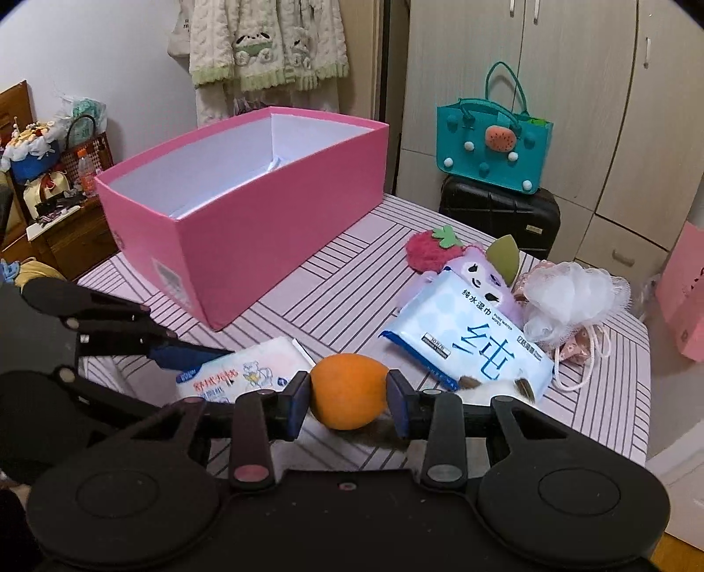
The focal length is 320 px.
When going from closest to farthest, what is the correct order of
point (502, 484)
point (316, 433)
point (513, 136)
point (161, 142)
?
point (502, 484) → point (316, 433) → point (513, 136) → point (161, 142)

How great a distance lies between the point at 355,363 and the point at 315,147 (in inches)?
14.59

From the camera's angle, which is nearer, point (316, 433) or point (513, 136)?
point (316, 433)

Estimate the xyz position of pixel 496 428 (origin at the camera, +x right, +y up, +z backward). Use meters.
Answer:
(0.041, -0.033, -0.078)

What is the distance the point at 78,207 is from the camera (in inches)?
30.28

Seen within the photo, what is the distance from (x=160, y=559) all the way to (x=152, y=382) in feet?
0.739

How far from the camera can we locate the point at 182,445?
2.51 inches

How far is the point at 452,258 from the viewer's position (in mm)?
283

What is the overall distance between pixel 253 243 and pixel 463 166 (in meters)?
0.751

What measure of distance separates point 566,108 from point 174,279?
104.1 centimetres

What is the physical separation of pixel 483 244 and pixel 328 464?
11.85 inches

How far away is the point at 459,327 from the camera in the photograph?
0.722ft

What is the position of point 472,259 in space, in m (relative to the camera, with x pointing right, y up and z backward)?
(0.113, 0.041, -0.277)

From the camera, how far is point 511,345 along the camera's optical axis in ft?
0.721

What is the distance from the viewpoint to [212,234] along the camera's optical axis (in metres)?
0.210

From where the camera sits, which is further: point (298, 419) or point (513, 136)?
point (513, 136)

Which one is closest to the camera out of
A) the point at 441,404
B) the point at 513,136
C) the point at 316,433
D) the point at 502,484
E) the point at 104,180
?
the point at 502,484

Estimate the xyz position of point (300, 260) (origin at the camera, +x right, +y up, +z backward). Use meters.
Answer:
(-0.045, 0.044, -0.318)

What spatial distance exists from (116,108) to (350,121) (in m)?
1.273

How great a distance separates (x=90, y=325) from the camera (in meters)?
0.130

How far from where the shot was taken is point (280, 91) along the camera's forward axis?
113.8 cm

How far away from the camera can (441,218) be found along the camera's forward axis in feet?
1.312
